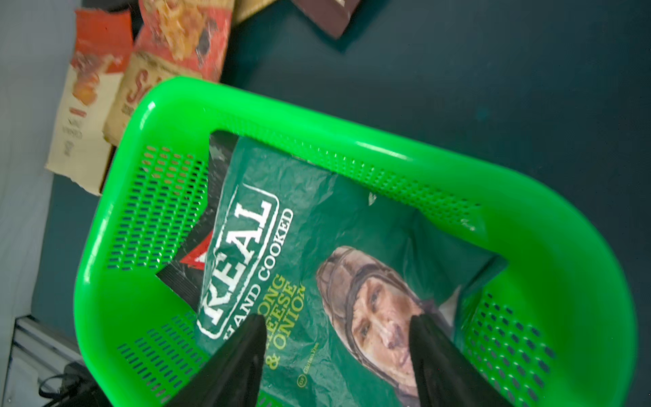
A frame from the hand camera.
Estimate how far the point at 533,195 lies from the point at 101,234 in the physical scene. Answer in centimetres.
about 35.0 cm

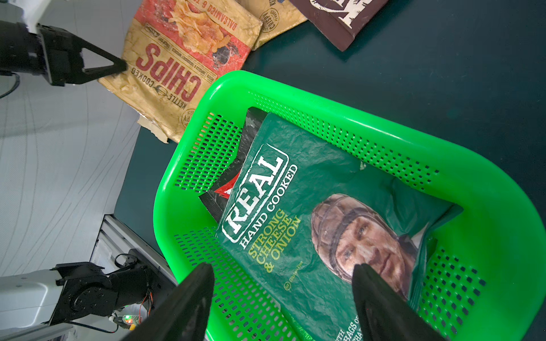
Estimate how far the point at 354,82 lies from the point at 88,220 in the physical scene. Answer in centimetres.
about 77.3 cm

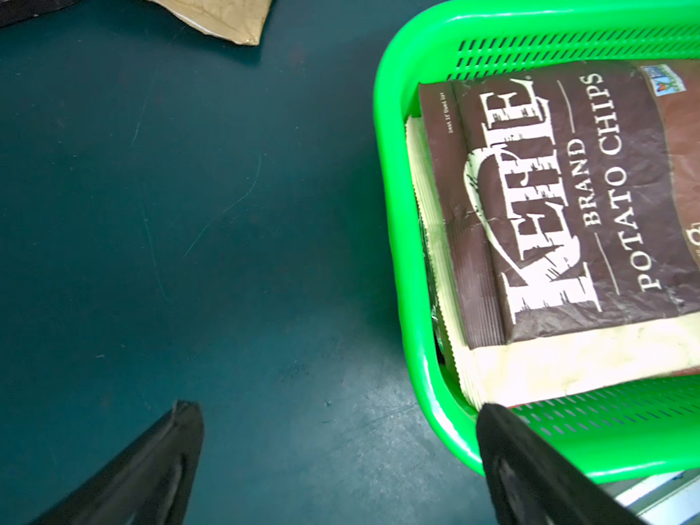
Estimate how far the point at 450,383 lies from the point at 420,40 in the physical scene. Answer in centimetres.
about 20.5 cm

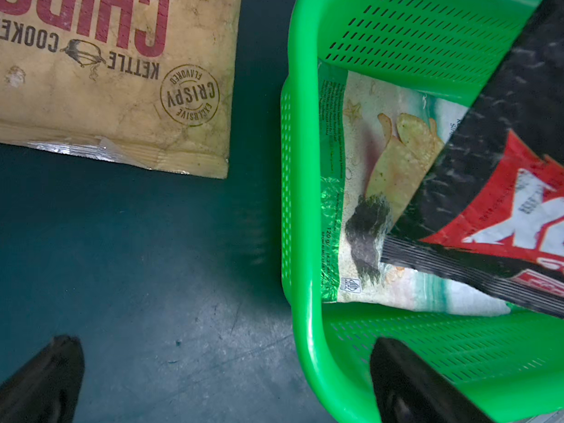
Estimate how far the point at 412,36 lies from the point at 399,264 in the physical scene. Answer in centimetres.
about 16.0 cm

